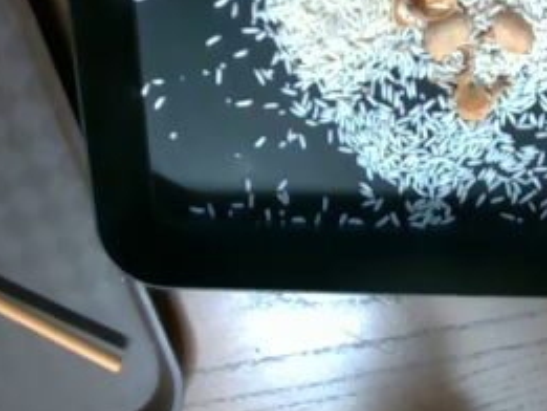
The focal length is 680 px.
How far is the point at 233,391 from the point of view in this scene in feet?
1.090

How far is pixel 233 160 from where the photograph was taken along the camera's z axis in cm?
28.6

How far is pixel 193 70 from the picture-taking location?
0.897 feet

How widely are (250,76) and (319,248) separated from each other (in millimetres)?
77

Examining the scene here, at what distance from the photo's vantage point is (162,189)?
0.295 m

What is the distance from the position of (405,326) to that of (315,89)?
116 millimetres

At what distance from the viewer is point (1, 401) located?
0.351 m

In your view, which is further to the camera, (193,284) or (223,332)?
(223,332)

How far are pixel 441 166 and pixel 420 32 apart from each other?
0.182 feet

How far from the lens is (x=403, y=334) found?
0.309m

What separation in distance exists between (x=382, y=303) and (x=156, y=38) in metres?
0.149

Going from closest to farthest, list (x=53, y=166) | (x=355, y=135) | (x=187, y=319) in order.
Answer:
(x=355, y=135) < (x=53, y=166) < (x=187, y=319)

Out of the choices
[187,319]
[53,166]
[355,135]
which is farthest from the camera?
[187,319]

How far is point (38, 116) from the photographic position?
290 millimetres

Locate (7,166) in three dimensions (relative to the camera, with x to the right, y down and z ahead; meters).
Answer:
(-0.114, -0.017, 0.301)

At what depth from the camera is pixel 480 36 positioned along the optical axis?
0.251 metres

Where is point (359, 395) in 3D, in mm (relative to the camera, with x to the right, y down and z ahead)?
(42, 91, 325)

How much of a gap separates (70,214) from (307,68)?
0.408 feet

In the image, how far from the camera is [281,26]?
261 millimetres

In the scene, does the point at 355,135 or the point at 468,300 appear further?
the point at 468,300

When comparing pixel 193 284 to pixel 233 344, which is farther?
pixel 233 344

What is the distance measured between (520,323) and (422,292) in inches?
2.53

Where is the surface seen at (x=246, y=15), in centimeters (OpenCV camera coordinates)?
(-1.0, -7.3, 26.2)
